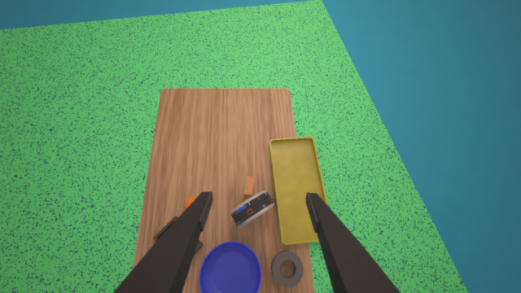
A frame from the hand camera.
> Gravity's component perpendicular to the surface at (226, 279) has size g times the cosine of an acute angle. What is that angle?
~0 degrees
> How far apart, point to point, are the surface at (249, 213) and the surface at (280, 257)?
~119 mm
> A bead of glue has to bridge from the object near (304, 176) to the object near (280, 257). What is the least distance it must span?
~11 mm
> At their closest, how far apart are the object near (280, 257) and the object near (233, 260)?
~23 mm
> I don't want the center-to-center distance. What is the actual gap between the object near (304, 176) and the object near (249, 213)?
~16 mm
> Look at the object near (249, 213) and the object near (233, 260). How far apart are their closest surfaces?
~26 mm
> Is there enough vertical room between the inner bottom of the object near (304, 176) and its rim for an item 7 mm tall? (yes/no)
yes
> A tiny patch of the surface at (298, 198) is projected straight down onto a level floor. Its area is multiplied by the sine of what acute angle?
~90 degrees
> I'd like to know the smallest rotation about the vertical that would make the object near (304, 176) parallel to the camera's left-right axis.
~84 degrees
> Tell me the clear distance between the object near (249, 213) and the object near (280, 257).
~81 mm
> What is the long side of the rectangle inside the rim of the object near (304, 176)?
~227 mm
